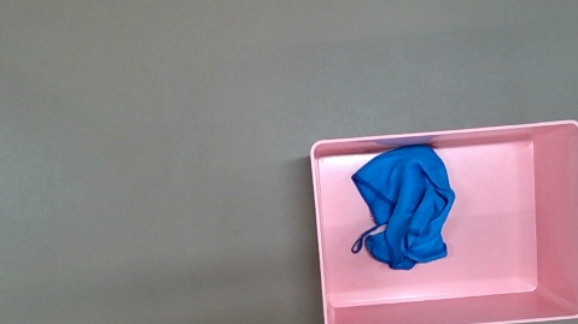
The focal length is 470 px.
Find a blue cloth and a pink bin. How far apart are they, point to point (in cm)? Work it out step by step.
Blue cloth: at (407, 194), depth ≈ 60.9 cm
Pink bin: at (512, 267), depth ≈ 66.2 cm
Gap across the image ≈ 19.0 cm
Depth gap = 66.2 − 60.9 = 5.3 cm
Total distance = √(gap across the image² + depth gap²) = √(19.0² + 5.3²) = 19.7 cm
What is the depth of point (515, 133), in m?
0.60
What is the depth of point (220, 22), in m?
0.63
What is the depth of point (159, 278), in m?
0.67
